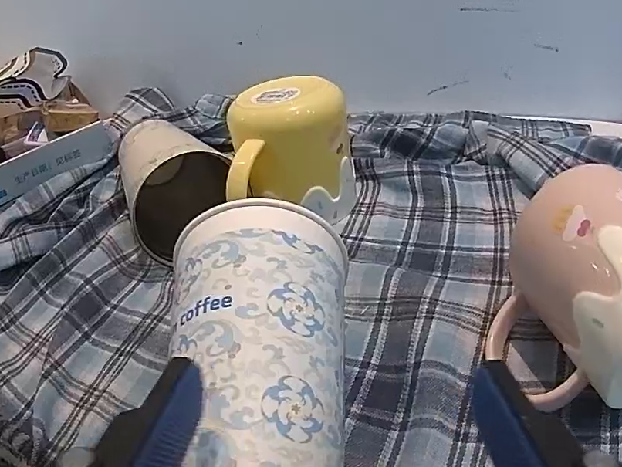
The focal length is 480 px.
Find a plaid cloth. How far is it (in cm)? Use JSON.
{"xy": [66, 347], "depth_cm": 25.4}
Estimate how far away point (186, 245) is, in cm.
20.5
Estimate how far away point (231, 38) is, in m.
0.484
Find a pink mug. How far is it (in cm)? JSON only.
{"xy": [620, 278], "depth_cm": 15.3}
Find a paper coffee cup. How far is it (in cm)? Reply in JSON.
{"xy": [259, 267], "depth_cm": 17.9}
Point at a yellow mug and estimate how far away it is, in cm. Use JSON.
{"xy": [289, 124], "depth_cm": 29.1}
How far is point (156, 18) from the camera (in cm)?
48.7
